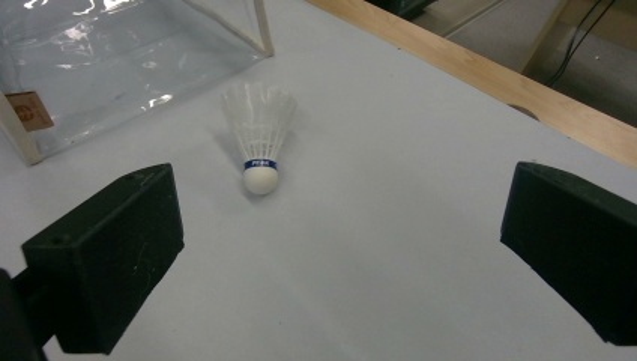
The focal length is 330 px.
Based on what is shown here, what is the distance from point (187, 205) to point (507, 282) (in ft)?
0.780

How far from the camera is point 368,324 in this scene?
0.205 meters

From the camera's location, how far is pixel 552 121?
0.356 metres

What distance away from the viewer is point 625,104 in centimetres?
131.4

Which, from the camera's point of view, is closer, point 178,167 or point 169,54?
point 178,167

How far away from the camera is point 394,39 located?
437 millimetres

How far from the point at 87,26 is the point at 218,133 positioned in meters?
0.250

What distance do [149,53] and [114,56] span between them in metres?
0.036

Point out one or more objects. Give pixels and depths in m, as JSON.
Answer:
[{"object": "shuttlecock", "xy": [259, 136], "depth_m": 0.276}, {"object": "small label", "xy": [27, 112], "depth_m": 0.240}]

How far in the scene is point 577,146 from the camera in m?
0.305

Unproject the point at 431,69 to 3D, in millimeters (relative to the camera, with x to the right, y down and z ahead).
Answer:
(128, -123, 365)

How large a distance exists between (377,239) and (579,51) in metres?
1.850

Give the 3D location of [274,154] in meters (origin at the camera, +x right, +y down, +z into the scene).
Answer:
(-0.035, -0.021, 0.259)

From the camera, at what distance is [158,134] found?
28.9cm

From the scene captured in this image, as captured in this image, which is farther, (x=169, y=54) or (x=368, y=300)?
(x=169, y=54)

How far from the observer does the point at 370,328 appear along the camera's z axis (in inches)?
8.00

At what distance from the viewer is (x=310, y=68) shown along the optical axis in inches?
14.05

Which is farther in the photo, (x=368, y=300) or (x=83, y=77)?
(x=83, y=77)
